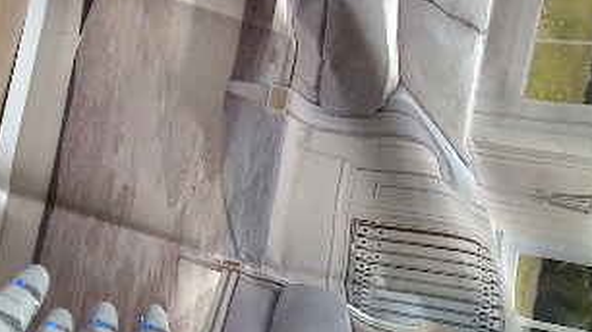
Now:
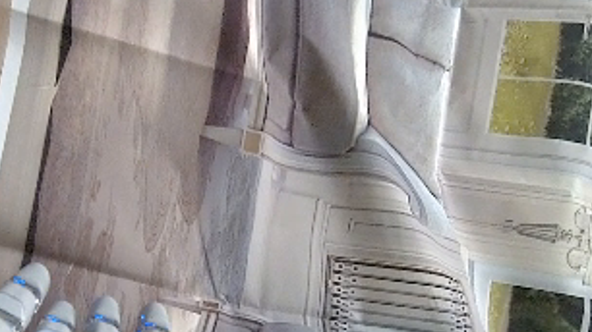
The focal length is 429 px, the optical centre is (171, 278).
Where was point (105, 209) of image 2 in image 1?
[127, 162]
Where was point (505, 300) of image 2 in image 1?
[534, 273]
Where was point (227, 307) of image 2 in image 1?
[248, 267]
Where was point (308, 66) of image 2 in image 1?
[338, 22]
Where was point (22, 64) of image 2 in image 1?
[46, 12]
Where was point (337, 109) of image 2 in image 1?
[367, 67]
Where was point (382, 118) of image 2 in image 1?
[412, 79]
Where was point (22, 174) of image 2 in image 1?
[45, 123]
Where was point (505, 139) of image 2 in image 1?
[541, 106]
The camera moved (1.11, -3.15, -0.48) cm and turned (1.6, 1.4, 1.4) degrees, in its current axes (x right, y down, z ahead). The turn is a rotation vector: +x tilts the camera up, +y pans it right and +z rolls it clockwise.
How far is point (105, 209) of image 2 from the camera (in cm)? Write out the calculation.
Same point in image 1: (127, 162)
Lens distortion: small, but non-square pixels can throw off triangulation
Estimated depth ≈ 46.5 cm
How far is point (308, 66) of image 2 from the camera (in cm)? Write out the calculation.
Same point in image 1: (338, 22)
Lens distortion: small, but non-square pixels can throw off triangulation
Estimated depth ≈ 53.6 cm
